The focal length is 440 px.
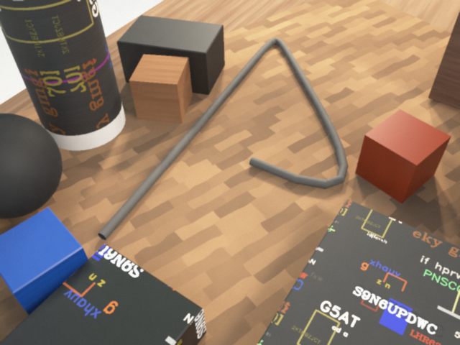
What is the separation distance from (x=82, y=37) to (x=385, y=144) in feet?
0.68

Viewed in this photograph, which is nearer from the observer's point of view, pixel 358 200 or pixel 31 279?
pixel 31 279

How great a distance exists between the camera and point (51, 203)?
303 mm

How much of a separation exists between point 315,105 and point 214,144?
0.09 m

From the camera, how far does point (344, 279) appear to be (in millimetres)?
234

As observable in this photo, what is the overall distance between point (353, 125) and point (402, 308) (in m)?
0.17

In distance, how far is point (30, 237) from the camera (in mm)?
236

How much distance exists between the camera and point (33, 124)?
27.5 centimetres

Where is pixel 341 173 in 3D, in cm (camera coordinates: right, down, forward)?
(7.7, 0.1, 30.7)

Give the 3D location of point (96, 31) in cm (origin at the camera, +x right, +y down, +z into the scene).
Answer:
(-8.8, -9.4, 29.4)

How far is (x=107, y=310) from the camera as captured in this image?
0.710 ft

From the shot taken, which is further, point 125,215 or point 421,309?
point 125,215

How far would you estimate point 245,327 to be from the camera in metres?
0.24

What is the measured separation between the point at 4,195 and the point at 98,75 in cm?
10.3

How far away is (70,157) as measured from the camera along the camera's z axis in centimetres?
33.4

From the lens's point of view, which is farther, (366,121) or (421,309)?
(366,121)

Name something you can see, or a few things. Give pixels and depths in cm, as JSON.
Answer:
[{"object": "box", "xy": [176, 44], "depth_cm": 36.5}]

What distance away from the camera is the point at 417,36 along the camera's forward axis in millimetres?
445
